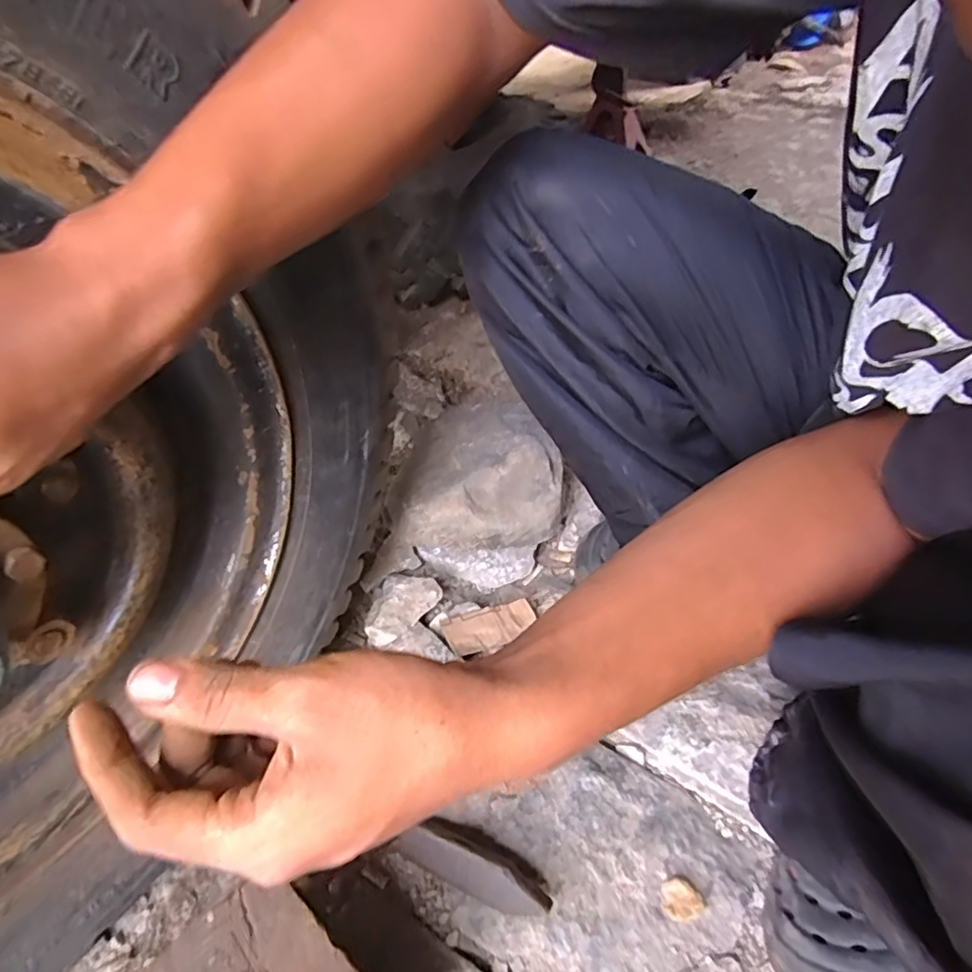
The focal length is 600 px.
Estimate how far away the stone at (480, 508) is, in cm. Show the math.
Opposite edges: (480, 401), (480, 594)
Physical size: about 23.2 cm
Apparent size = 594 - 401 = 193 px
Distance = focal length * physical size / apparent size = 600 * 23.2 / 193 = 72.1 cm
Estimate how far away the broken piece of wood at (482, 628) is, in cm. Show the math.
Opposite edges: (446, 641), (536, 617)
Physical size: about 10.0 cm
Apparent size = sqrt((536 - 446)^2 + (641 - 617)^2) = 93 px
Distance = focal length * physical size / apparent size = 600 * 10.0 / 93 = 64.5 cm
